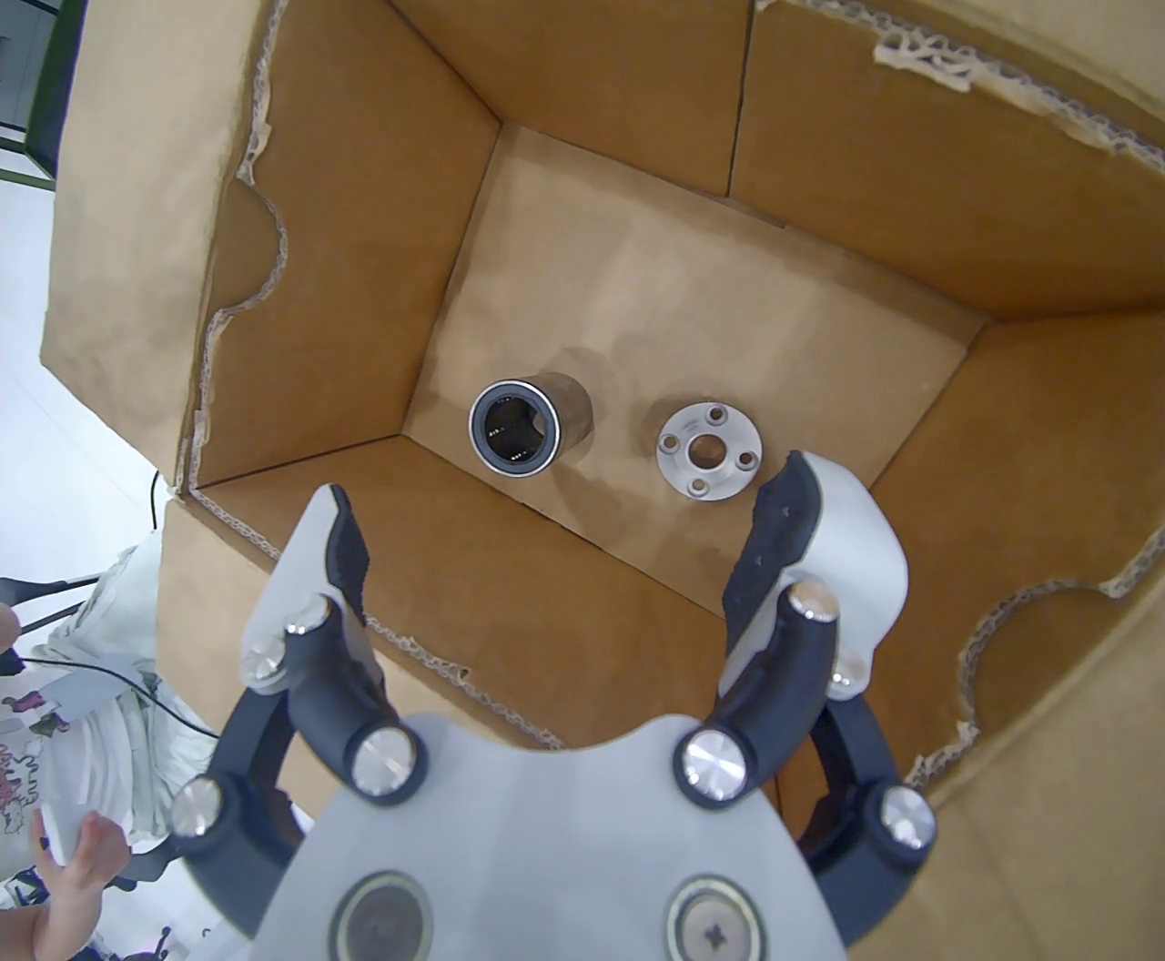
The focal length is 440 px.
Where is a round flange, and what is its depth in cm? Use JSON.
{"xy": [710, 451], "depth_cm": 24.2}
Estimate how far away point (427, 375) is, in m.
0.313
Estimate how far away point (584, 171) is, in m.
0.247
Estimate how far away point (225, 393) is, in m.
0.188
